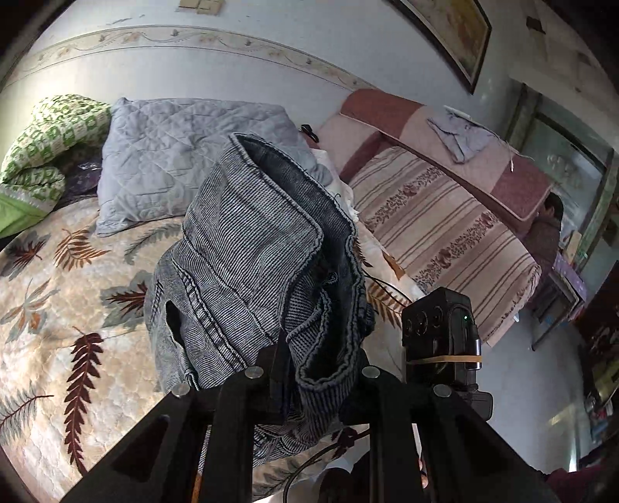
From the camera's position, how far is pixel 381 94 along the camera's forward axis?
2.909 feet

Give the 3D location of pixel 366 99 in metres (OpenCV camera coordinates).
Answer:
(0.283, -0.814, 0.923)

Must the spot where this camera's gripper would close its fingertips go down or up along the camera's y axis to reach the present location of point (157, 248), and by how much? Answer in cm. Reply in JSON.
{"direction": "up", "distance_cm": 7.3}

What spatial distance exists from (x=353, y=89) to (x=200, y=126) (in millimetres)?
899

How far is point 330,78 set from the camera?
88.3 cm

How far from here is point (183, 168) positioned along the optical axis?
1.518ft

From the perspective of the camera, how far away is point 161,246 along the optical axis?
438 mm

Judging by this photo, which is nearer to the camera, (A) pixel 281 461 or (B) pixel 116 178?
(A) pixel 281 461

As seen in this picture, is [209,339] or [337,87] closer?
[209,339]

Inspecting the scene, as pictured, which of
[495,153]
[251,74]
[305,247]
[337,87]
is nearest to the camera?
[305,247]

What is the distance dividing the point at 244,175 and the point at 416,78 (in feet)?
5.62

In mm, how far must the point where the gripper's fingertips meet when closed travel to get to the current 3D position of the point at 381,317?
399

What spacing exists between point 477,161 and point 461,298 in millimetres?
704

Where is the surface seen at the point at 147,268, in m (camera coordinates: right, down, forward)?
(-0.309, 0.004, 0.382)

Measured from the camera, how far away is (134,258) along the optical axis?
38.5 cm

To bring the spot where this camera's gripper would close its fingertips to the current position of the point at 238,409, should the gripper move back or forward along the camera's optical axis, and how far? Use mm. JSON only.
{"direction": "back", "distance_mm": 70}

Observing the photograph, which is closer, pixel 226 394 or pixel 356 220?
pixel 226 394

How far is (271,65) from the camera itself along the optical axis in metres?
0.72

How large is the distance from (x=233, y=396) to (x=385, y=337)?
43.1 cm

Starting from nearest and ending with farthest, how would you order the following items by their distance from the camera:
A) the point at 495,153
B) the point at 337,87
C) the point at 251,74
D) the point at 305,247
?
1. the point at 305,247
2. the point at 495,153
3. the point at 251,74
4. the point at 337,87

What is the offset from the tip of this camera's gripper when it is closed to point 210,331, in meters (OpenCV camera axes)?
(-0.059, 0.004, 0.000)

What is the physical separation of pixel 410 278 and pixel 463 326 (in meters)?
0.49

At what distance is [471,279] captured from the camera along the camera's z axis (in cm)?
55.0

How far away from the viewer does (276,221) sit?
0.12 metres

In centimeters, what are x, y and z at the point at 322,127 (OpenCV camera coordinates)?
(7.2, -69.8, 104.8)

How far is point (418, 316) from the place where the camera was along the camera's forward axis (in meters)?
0.20

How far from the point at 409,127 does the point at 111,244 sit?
1044mm
